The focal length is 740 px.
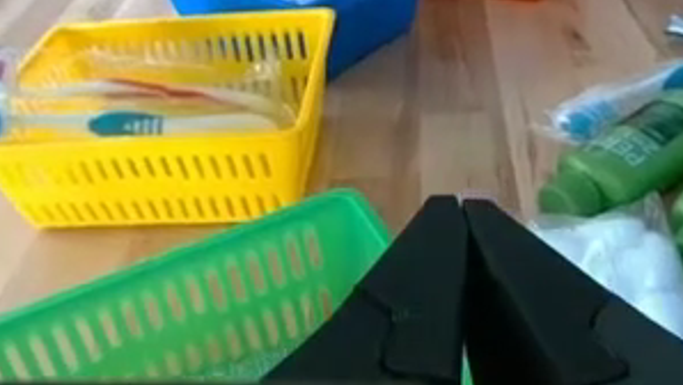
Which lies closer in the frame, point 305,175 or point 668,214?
point 668,214

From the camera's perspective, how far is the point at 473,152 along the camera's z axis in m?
0.37

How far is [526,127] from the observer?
37.8cm

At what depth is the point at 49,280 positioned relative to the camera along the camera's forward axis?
335mm

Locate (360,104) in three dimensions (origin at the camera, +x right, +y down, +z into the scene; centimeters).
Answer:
(1.1, -5.0, 41.4)

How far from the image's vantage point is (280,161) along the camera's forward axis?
0.31 metres

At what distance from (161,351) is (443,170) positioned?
0.16m

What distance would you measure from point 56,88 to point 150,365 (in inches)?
6.04

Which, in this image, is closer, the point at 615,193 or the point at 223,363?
the point at 223,363

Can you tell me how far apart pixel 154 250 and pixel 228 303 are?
0.294ft

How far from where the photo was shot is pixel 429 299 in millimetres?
74

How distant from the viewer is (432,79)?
42.7cm

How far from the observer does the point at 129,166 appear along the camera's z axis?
32.4 centimetres

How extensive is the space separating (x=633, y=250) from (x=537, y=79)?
0.17m

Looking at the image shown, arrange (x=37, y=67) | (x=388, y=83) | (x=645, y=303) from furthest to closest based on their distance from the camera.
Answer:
(x=388, y=83), (x=37, y=67), (x=645, y=303)

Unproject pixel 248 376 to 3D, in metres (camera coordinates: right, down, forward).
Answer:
(-0.030, 0.059, 0.251)

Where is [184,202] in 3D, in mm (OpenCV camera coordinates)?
(-69, 4, 335)

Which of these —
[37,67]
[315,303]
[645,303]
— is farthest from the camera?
[37,67]

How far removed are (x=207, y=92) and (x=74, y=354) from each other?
16.3 cm

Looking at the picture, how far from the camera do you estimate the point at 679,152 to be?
310 millimetres

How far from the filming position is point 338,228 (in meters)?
0.26

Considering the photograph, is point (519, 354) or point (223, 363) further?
point (223, 363)

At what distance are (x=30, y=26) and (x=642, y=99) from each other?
0.44 meters
